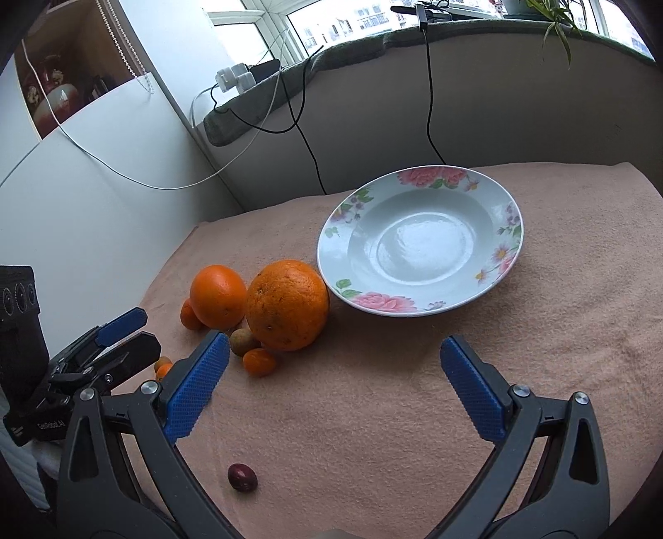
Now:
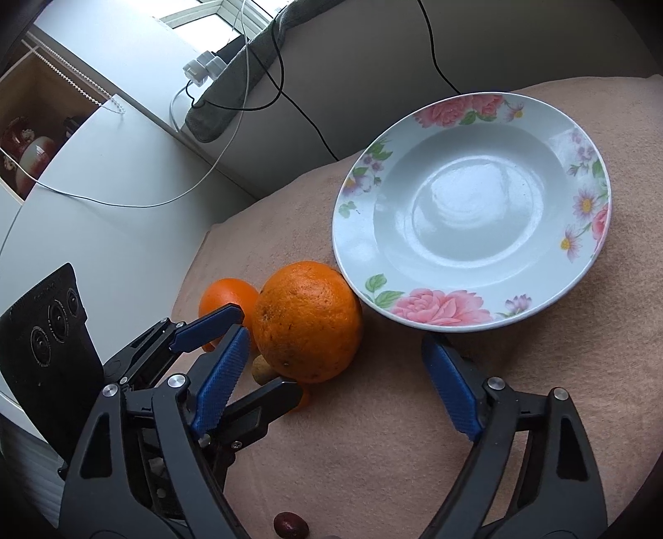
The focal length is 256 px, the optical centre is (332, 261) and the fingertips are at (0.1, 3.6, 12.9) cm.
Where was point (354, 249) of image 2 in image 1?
[331, 260]
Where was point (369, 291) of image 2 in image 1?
[338, 287]
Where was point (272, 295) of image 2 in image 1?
[269, 277]
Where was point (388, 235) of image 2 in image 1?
[357, 255]
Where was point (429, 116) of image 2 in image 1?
[408, 176]
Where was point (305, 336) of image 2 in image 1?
[290, 307]
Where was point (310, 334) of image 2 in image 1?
[294, 306]
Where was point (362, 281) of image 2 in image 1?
[334, 281]
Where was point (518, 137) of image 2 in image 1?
[468, 204]
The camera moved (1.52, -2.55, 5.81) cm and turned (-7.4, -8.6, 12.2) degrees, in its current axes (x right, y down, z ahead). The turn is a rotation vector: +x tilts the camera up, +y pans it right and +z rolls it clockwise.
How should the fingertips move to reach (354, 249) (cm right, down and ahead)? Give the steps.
Match in image 1: (331, 260)
Lens distortion: small
With the camera's turn undone = (331, 260) rotated by (7.4, 8.6, -12.2) degrees = (366, 223)
Parallax in y = 223 - 249 = -26 px
Pixels from centre = 223 - 261 = -38 px
Depth = (focal length * move down - pixels from centre * move ahead) / parallax = (256 * (-2.55) - (-38) * 5.81) / (-26) = (-652.8 - (-220.78)) / (-26) = -432.02 / (-26) = 16.6 cm
Right of the camera = (x - centre x) * depth / focal length = (354 - 332) * 16.6 / 256 = 1.4 cm
Down from the camera = (y - centre y) * depth / focal length = (249 - 261) * 16.6 / 256 = -0.8 cm
Offset = (right, down, depth) - fingertips = (1.4, -0.8, 16.6) - (0.1, 3.6, 12.9) = (1.3, -4.4, 3.7) cm
Between the fingers? no
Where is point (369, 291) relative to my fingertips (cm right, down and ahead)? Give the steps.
Match in image 1: (338, 287)
Lens distortion: small
With the camera's turn undone = (338, 287) rotated by (7.4, 8.6, -12.2) degrees = (378, 248)
Parallax in y = 248 - 291 = -43 px
Pixels from centre = 248 - 261 = -13 px
Depth = (focal length * move down - pixels from centre * move ahead) / parallax = (256 * (-2.55) - (-13) * 5.81) / (-43) = (-652.8 - (-75.53)) / (-43) = -577.27 / (-43) = 13.4 cm
Right of the camera = (x - centre x) * depth / focal length = (369 - 332) * 13.4 / 256 = 1.9 cm
Down from the camera = (y - centre y) * depth / focal length = (291 - 261) * 13.4 / 256 = 1.6 cm
Offset = (right, down, depth) - fingertips = (1.9, 1.6, 13.4) - (0.1, 3.6, 12.9) = (1.8, -2.0, 0.5) cm
Between the fingers? no
